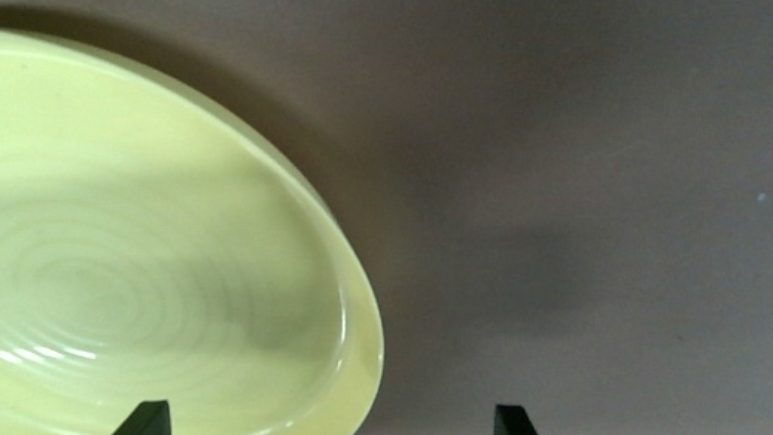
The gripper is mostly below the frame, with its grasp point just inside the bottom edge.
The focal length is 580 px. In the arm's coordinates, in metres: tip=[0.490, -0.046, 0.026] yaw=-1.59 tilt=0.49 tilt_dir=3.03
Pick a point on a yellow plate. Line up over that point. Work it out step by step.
Yellow plate: at (105, 283)
Spot straight below the gripper: (343, 365)
Error right in the image ≈ -0.071 m
Error up in the image ≈ 0.025 m
Image right, in the arm's axes = (cos(yaw), sin(yaw)) = (cos(-1.59), sin(-1.59)) = (-0.019, -1.000)
Image up, in the arm's axes = (-sin(yaw), cos(yaw)) = (1.000, -0.019)
Move = error right * image right + error up * image up = -0.071 * (-0.019, -1.000) + 0.025 * (1.000, -0.019) = (0.026, 0.071) m
New position = tip + move = (0.490, -0.046) + (0.026, 0.071) = (0.516, 0.025) m
Length of the move = sqrt(0.026^2 + 0.071^2) = 0.076 m
Lined up before moving (within 0.02 m)? 0.076 >= 0.02, so no
